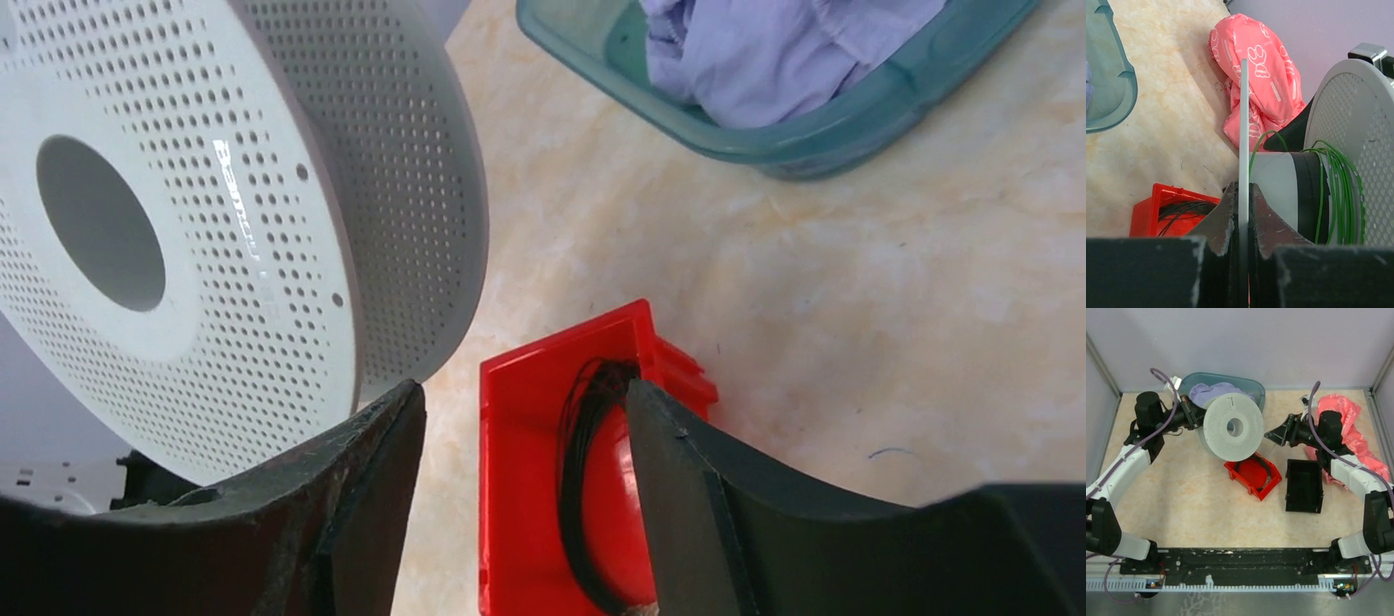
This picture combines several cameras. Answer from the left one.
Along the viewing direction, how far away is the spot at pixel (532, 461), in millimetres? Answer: Roughly 342 millimeters.
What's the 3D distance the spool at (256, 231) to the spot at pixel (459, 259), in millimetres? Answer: It comes to 70 millimeters.
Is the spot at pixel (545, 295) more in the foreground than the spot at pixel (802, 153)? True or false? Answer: False.
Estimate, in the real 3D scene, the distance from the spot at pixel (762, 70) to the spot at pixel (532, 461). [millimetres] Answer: About 270 millimeters.
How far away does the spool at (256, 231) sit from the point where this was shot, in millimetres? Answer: About 134 millimeters from the camera.
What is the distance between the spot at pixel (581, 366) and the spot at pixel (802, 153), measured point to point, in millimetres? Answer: About 163 millimeters, straight-line.
